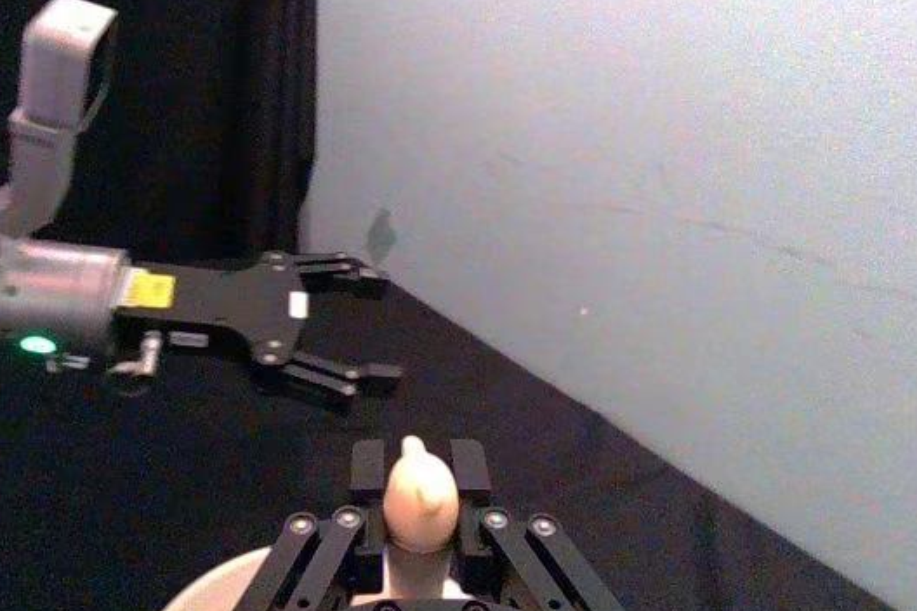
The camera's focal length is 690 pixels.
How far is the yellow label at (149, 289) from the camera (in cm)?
35.3
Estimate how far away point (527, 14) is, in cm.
60.6
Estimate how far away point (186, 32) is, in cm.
92.1
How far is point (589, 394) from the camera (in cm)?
57.5
